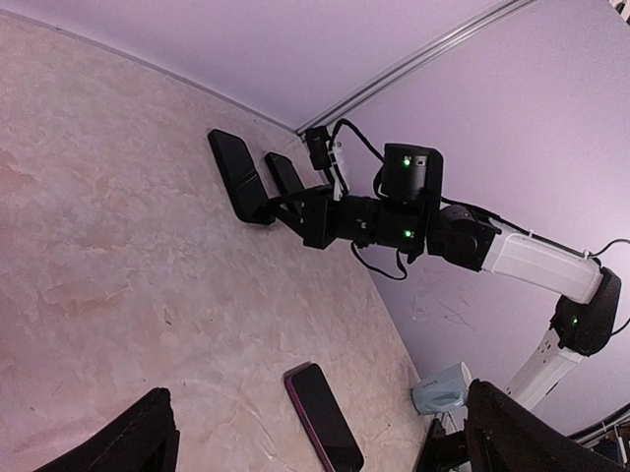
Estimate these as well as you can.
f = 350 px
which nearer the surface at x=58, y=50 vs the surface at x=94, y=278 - the surface at x=94, y=278
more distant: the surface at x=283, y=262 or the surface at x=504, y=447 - the surface at x=283, y=262
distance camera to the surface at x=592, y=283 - 34.4 centimetres
